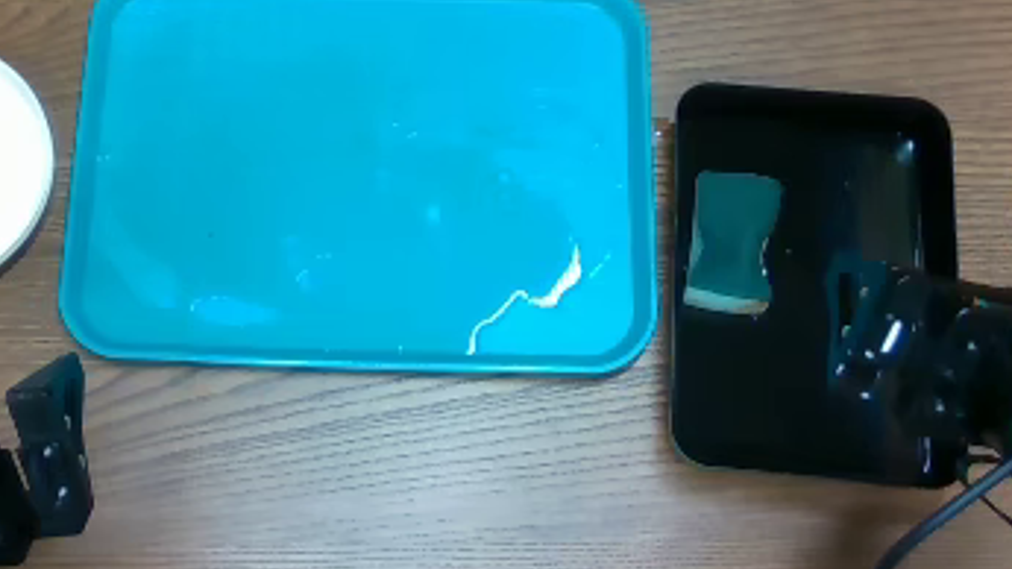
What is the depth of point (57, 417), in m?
0.557
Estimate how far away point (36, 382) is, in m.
0.564
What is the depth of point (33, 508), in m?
0.571
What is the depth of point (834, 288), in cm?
66.0
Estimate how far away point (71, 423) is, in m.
0.606
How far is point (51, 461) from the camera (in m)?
0.558
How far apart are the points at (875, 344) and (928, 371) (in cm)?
2.5
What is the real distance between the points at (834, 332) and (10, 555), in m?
0.391
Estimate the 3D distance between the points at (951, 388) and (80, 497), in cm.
38.0
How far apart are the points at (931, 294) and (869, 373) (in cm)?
4.5
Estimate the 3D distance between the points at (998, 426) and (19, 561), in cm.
41.5
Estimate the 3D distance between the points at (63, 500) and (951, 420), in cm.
39.0
